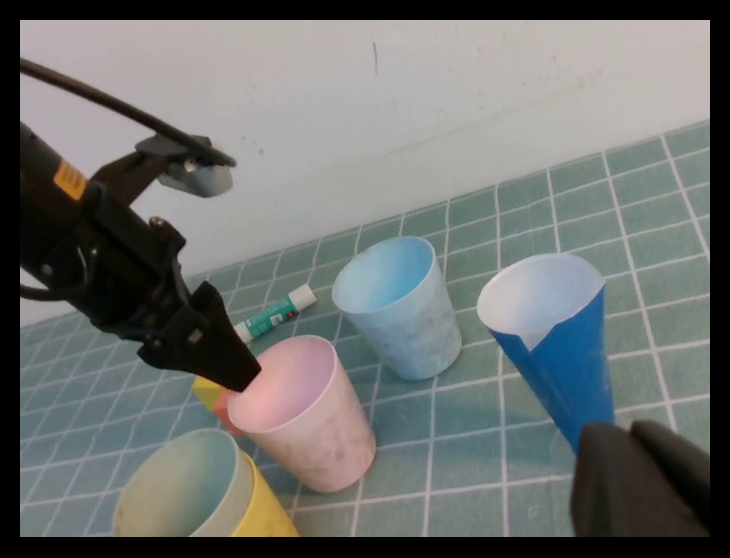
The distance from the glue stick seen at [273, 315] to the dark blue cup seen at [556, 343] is 37.5cm.
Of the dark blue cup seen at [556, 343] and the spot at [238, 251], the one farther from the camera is the spot at [238, 251].
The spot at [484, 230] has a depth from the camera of 60.6cm.
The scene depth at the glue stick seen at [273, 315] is 63.2cm.
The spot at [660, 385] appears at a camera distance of 40.6cm.
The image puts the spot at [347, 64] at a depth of 59.0cm.
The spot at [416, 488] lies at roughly 42.2cm from the camera.
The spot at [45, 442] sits 66.0cm from the camera.
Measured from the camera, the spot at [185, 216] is 73.4cm away.
